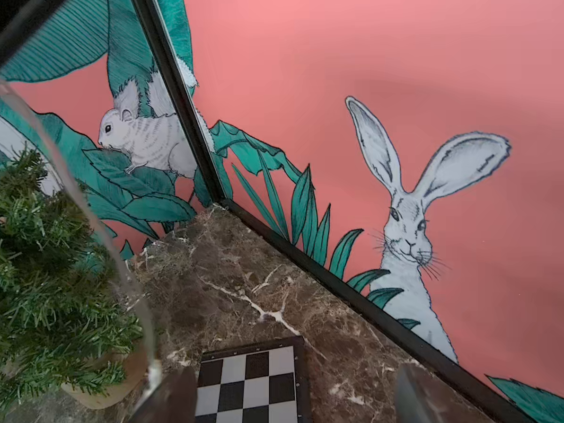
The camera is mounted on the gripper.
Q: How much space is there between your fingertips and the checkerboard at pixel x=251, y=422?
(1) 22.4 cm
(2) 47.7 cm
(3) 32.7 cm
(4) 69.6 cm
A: (3) 32.7 cm
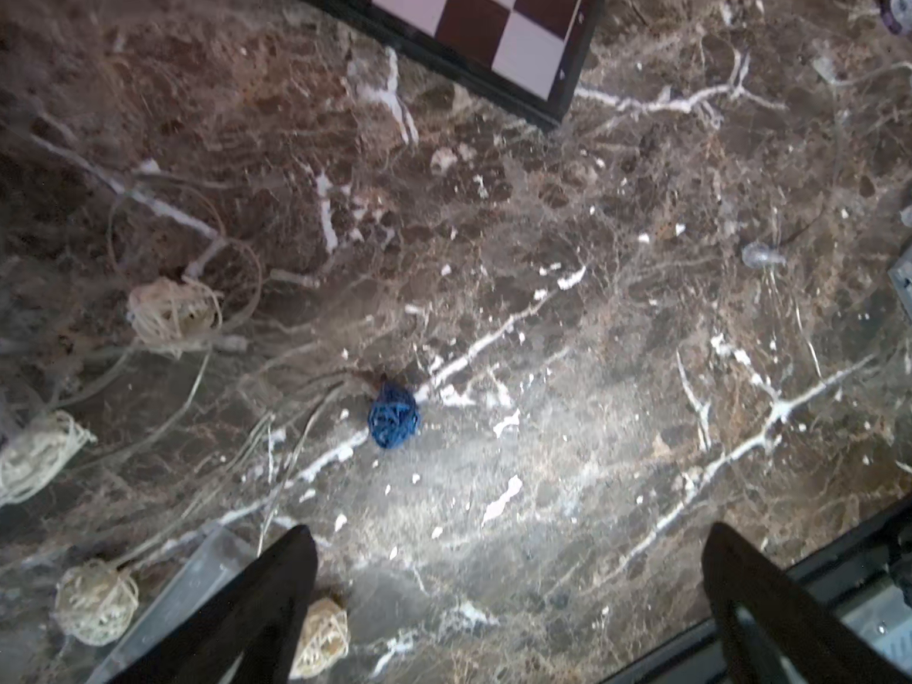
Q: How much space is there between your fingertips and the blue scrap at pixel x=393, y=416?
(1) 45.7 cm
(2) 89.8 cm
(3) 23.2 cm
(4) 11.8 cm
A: (4) 11.8 cm
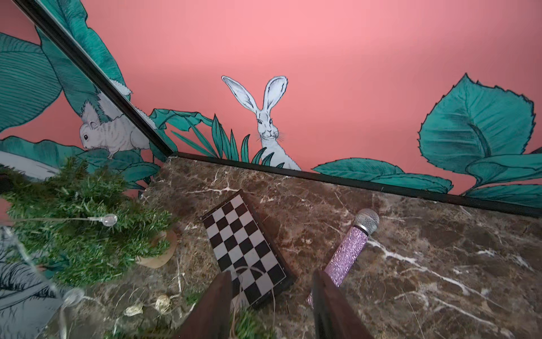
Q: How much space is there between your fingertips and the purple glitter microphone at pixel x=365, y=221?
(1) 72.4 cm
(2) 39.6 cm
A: (2) 39.6 cm
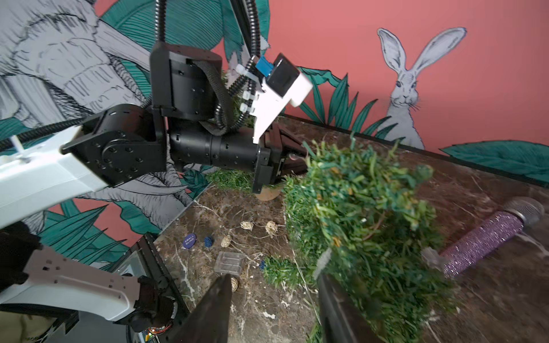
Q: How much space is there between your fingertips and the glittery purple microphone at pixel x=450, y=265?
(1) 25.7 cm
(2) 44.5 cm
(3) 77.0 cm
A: (2) 44.5 cm
